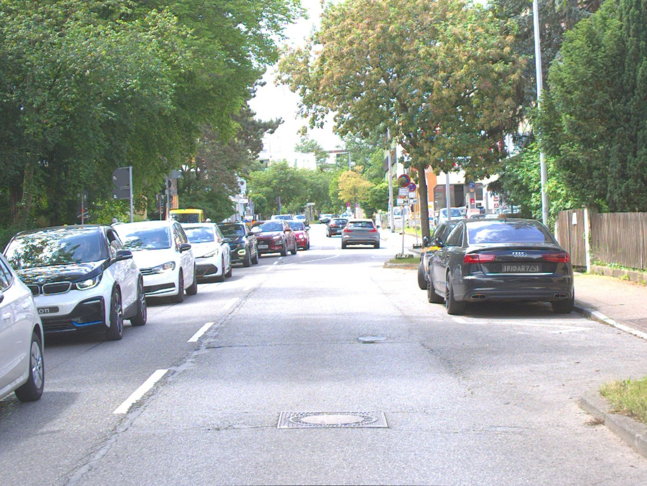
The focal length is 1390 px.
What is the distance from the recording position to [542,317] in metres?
20.8

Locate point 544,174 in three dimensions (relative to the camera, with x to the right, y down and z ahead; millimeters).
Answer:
(5616, -1711, 35112)

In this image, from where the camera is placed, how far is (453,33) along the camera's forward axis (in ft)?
124

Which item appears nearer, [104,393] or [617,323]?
[104,393]

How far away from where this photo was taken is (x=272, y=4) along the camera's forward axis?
52.0m

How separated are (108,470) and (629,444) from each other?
3.35m

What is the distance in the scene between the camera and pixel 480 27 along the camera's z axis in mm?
37175

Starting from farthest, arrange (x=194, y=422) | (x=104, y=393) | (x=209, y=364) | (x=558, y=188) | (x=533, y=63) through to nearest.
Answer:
(x=533, y=63), (x=558, y=188), (x=209, y=364), (x=104, y=393), (x=194, y=422)

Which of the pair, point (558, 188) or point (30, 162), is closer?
point (558, 188)

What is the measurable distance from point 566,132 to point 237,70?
2551cm

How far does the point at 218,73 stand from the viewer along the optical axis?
1952 inches

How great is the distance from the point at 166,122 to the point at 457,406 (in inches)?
1755

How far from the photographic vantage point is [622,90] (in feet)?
94.7

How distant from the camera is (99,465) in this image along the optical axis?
29.1 ft

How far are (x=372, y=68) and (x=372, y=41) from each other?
0.87m

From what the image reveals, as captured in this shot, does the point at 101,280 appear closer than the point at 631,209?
Yes

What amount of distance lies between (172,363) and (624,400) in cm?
597

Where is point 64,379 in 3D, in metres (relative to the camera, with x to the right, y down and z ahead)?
(-2.62, 1.37, 14.05)

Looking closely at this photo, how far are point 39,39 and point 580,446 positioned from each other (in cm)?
3335

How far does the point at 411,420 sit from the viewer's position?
10300 mm

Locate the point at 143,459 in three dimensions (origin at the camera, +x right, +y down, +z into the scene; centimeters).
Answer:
(-116, 138, 893)

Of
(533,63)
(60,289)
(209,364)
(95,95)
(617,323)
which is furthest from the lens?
(95,95)

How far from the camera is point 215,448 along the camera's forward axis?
30.3 feet
